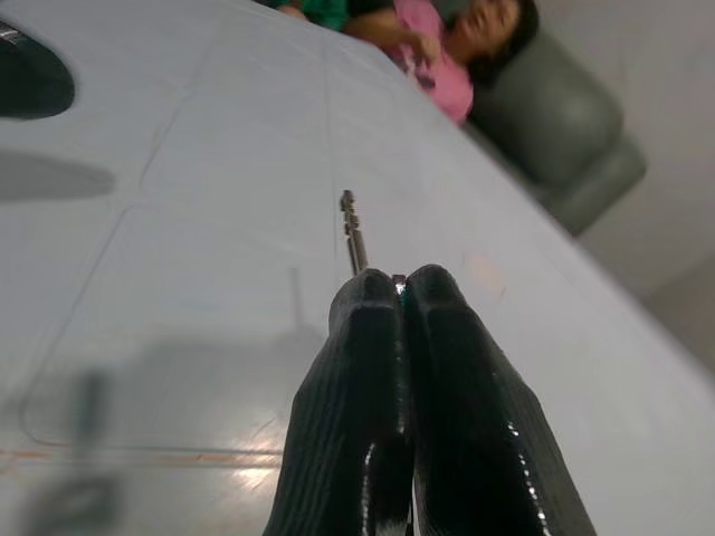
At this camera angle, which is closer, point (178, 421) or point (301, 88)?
point (178, 421)

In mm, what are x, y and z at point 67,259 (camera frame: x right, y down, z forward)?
(-96, -1, 150)

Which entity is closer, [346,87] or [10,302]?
[10,302]

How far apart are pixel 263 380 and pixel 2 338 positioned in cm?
7.9

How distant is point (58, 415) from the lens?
0.396 feet

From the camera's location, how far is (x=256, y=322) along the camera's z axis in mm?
183

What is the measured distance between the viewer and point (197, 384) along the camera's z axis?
0.491 ft

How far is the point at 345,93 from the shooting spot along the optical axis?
460 millimetres

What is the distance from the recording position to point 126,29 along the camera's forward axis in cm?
27.1

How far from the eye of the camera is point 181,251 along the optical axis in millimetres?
182

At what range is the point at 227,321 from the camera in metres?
0.174

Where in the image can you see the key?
(352, 228)

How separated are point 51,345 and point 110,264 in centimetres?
3.7

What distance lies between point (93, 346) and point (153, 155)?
10.7 centimetres

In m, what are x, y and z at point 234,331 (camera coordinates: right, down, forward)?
(-0.047, 0.026, 0.173)

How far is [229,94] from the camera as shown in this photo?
0.297 meters

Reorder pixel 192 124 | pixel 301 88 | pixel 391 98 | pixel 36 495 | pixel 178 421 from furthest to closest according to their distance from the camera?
pixel 391 98 > pixel 301 88 > pixel 192 124 > pixel 178 421 > pixel 36 495

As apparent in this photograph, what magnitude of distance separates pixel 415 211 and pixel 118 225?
23.8 centimetres
